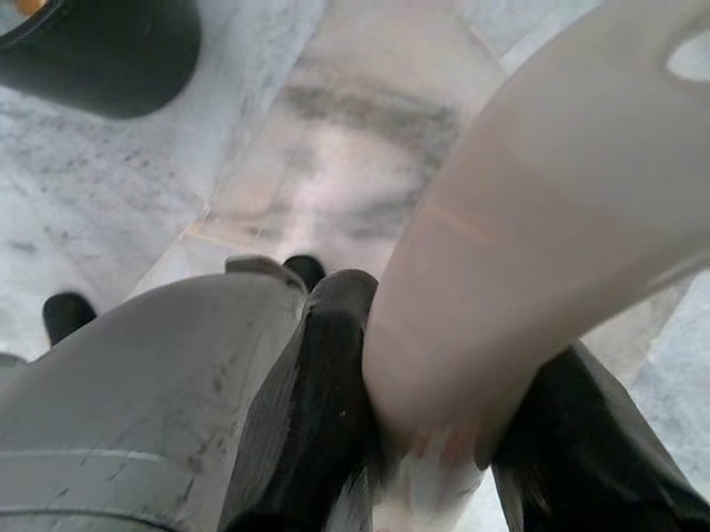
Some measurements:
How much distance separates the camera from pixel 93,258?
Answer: Around 63.3 centimeters.
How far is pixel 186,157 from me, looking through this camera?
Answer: Roughly 62.1 centimeters from the viewpoint.
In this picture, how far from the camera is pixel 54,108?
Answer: I'd say 61.5 centimeters.
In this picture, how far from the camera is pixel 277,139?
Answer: 62.0 centimeters, roughly.
